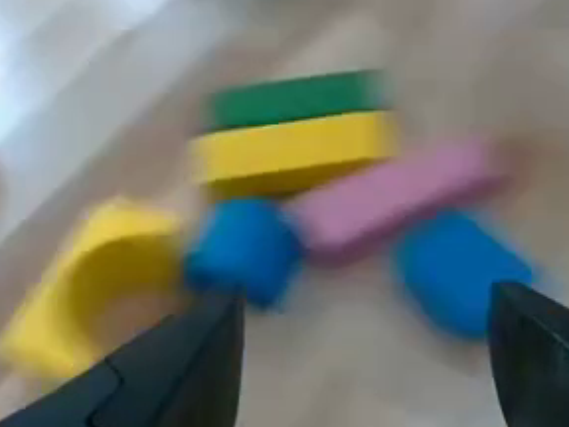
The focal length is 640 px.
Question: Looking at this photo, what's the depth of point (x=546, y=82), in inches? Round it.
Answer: 11 inches

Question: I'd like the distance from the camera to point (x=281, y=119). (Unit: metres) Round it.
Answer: 0.27 metres

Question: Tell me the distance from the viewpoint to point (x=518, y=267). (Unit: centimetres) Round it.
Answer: 21 centimetres

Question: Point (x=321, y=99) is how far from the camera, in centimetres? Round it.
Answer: 27 centimetres

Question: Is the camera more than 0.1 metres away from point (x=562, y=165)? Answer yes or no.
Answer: yes

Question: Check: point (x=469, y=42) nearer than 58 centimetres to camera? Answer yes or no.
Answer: yes

